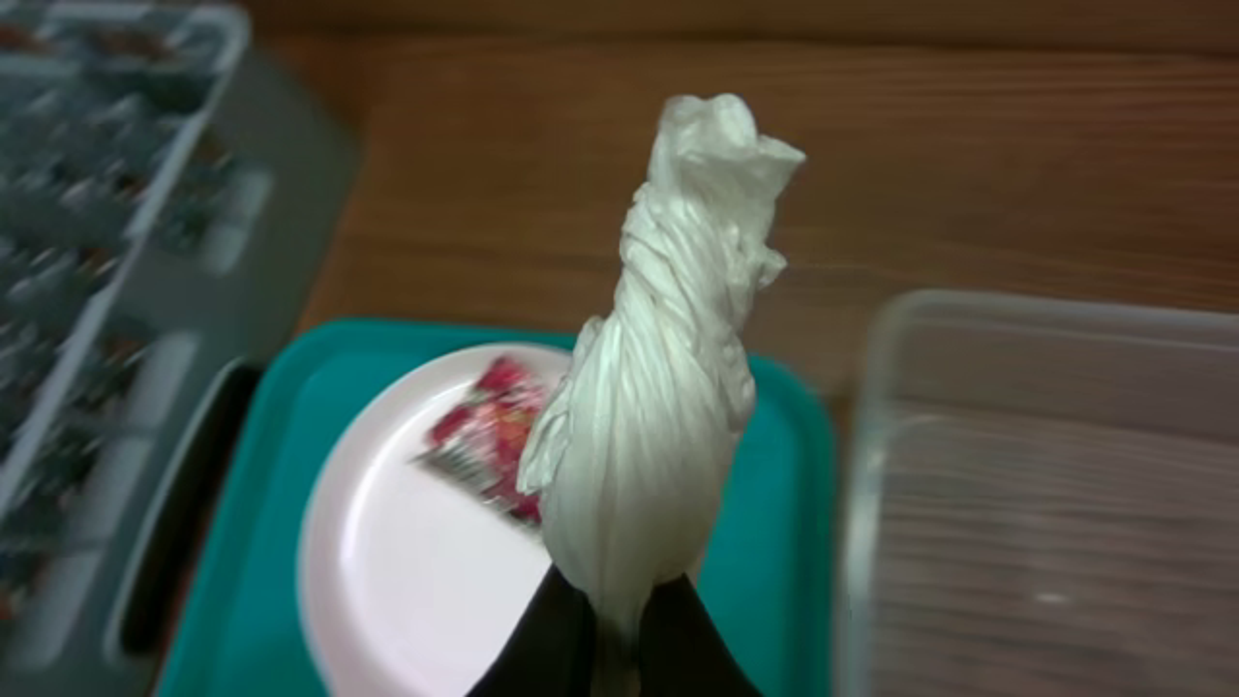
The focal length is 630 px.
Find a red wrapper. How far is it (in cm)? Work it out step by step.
Location: (479, 436)
Edge pixels: (474, 491), (545, 387)
Span in the image = √((545 − 474)² + (491 − 387)²) = 126 px
True span ≈ 6.1 cm
Distance = focal length × true span / span in the image = 630 × 6.1 / 126 = 30.5 cm
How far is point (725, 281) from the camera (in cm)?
9.5
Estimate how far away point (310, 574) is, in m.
0.30
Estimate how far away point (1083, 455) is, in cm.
27.9
